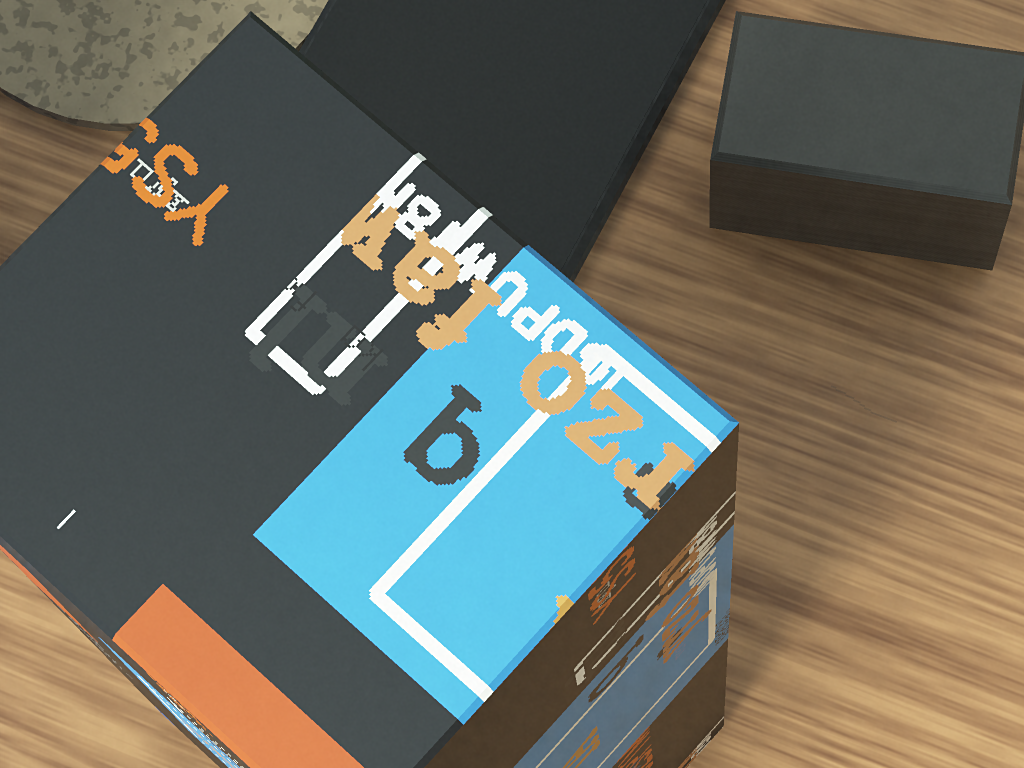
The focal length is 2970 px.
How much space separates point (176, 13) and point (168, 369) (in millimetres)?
247

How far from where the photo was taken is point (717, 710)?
52.0 centimetres

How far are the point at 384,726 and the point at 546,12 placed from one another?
26.5cm

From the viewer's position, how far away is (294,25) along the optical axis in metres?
0.585

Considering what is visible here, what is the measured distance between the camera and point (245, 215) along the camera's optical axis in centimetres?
35.6

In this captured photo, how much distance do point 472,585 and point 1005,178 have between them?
8.57 inches

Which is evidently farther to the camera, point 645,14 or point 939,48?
point 645,14

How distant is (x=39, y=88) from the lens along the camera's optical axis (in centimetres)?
58.4

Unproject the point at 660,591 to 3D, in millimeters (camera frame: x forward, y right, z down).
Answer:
(384, 19, 27)

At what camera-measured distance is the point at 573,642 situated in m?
0.359

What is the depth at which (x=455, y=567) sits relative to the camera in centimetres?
34.3

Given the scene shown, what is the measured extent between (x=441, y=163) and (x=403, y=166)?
0.214 metres

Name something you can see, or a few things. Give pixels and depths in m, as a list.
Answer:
- block (867,140): 0.533 m

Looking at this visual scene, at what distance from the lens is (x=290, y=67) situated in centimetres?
36.2

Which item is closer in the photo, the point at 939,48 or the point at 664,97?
the point at 939,48

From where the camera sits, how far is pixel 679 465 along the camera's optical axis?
0.345 meters

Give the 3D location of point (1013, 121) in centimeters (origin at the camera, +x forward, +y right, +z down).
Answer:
(53.3, 9.0, -4.7)

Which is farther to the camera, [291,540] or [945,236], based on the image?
[945,236]
